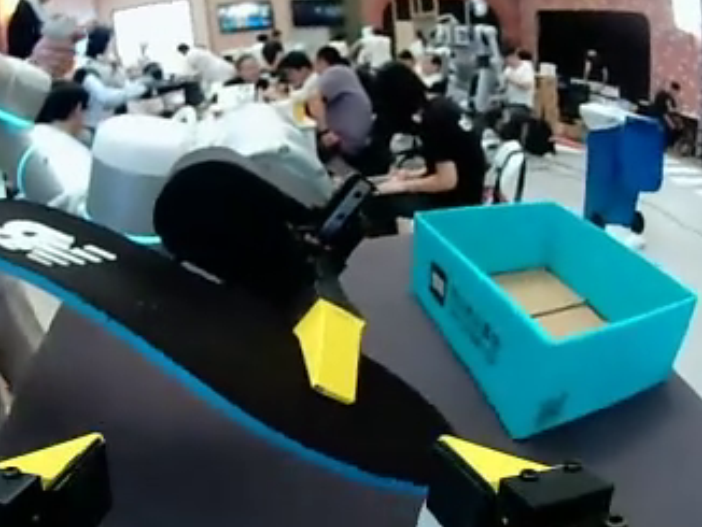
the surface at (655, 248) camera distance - 2741 millimeters
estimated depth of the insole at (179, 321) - 155 millimeters
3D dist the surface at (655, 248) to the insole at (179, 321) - 3454 millimeters
